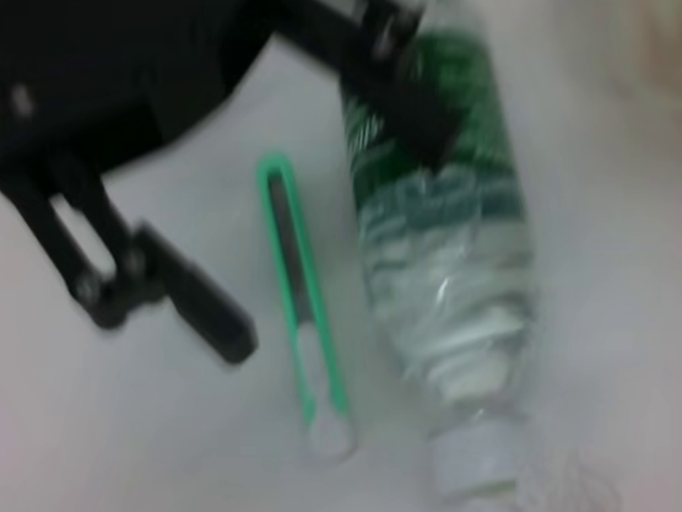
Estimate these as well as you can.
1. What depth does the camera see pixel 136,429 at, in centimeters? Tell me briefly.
Measured from the camera, pixel 136,429 is 29.3 cm away.
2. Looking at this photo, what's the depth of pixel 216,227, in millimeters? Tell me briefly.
From the viewpoint of this photo, pixel 216,227 is 319 mm away.
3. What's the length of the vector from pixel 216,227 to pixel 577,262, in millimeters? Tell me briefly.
As the crow flies, pixel 216,227 to pixel 577,262 is 149 mm.
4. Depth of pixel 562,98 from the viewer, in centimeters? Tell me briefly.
From where the picture was taken, pixel 562,98 is about 31.3 cm away.
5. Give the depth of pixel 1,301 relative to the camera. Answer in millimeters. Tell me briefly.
Pixel 1,301 has a depth from the camera of 324 mm.
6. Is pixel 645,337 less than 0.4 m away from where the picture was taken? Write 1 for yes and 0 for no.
1
